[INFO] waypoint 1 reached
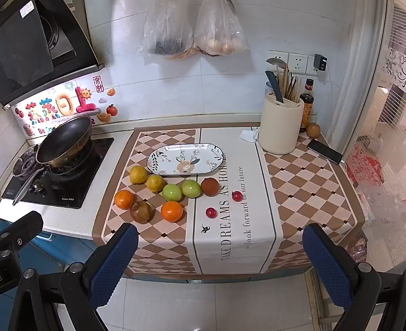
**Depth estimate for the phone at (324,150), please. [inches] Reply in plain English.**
The depth is 28.2 in.

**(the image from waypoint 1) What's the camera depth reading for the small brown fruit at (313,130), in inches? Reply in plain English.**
Roughly 30.2 in.

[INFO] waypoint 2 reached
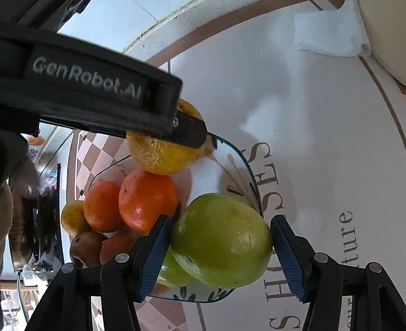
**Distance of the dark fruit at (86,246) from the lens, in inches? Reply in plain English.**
The dark fruit at (86,246) sits about 7.6 in away.

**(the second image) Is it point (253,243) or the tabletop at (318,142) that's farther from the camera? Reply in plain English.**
The tabletop at (318,142) is the more distant one.

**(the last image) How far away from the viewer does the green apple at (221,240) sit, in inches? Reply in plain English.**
The green apple at (221,240) sits about 3.6 in away.

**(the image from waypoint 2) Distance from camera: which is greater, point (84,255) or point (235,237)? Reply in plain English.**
Point (84,255) is the farther one.

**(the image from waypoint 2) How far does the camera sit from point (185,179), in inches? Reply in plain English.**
About 7.8 in.

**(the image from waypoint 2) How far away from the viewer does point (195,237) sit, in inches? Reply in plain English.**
About 3.8 in.

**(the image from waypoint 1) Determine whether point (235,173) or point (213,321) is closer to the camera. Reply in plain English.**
That's point (235,173).

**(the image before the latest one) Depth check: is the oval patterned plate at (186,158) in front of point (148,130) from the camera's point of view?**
Yes.

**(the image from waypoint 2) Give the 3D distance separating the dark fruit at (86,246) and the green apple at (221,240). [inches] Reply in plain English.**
About 7.5 in.

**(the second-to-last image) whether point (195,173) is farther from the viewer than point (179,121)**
No.

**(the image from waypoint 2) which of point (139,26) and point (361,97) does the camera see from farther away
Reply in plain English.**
That's point (139,26).

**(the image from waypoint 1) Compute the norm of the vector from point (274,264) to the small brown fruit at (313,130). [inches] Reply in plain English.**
23.1 in

